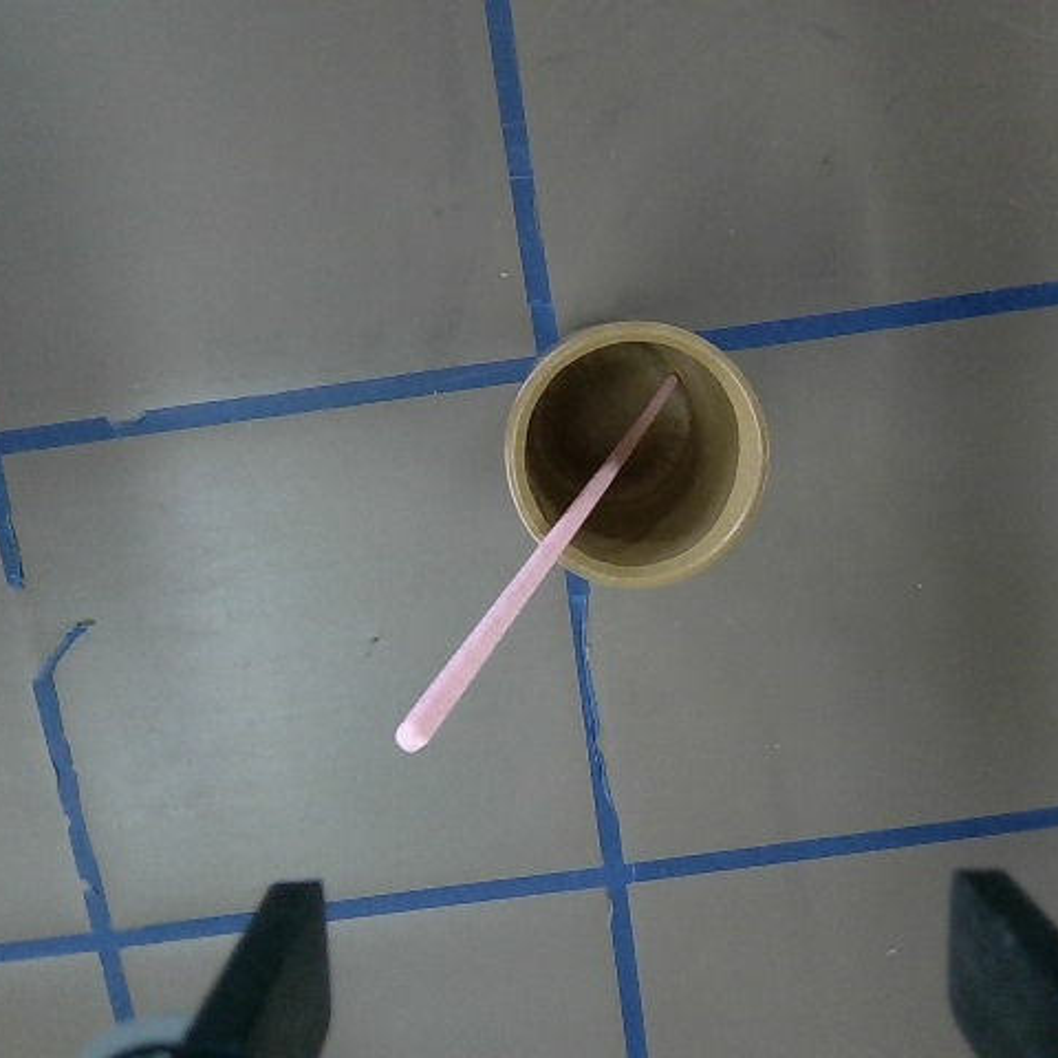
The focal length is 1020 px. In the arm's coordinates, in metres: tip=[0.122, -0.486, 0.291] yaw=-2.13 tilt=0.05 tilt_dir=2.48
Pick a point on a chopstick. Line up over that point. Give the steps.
Chopstick: pixel (519, 598)
Spot straight below the gripper: (588, 569)
Offset right in the picture: about -0.024 m
Offset up in the picture: about 0.022 m (measured in the arm's xy plane; from this camera angle, the point appears below the landing spot)
Picture right, in the arm's axes = (cos(yaw), sin(yaw)) = (cos(-2.13), sin(-2.13)) = (-0.531, -0.848)
Picture up, in the arm's axes = (-sin(yaw), cos(yaw)) = (0.848, -0.531)
Move = offset right * picture right + offset up * picture up = -0.024 * (-0.531, -0.848) + 0.022 * (0.848, -0.531) = (0.031, 0.009) m
New position = tip + move = (0.122, -0.486) + (0.031, 0.009) = (0.153, -0.477) m
Length of the move = sqrt(0.031^2 + 0.009^2) = 0.032 m
Already lined up (within 0.02 m)? 0.032 >= 0.02, so no
